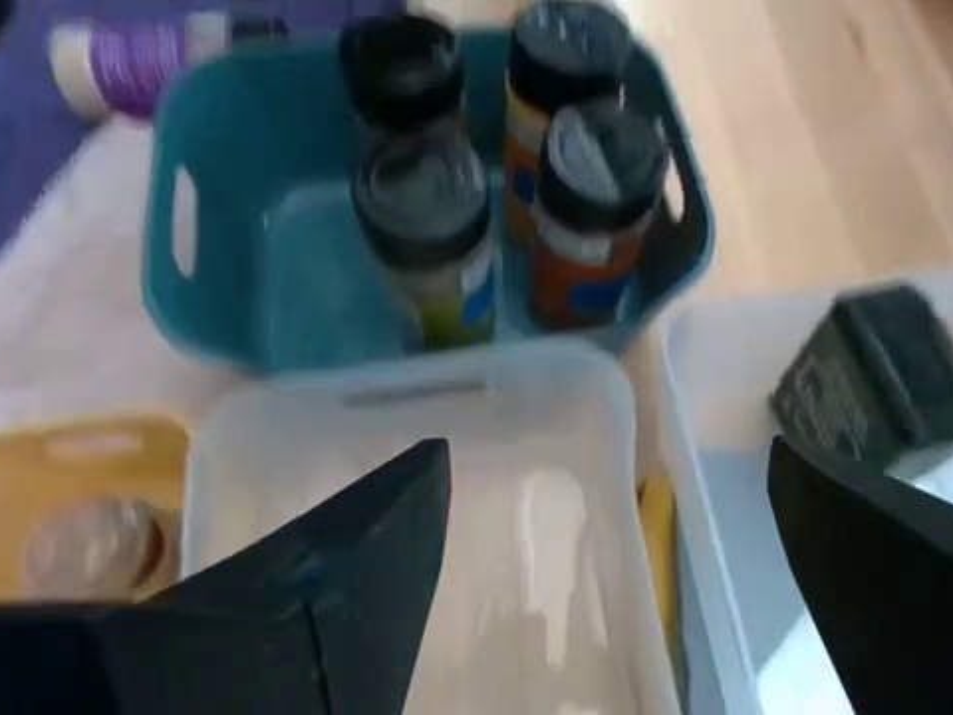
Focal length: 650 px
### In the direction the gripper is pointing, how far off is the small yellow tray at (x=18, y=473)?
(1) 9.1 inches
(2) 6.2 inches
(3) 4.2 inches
3

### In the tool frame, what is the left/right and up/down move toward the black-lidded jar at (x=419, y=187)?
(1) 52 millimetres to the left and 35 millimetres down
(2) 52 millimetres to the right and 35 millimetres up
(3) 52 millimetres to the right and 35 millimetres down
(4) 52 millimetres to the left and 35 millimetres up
4

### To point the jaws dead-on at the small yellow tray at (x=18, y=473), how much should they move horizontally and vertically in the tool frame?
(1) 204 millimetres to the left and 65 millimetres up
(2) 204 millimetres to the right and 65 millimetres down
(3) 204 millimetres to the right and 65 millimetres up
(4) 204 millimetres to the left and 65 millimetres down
4

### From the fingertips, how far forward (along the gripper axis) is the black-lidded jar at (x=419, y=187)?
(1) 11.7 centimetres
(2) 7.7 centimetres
1

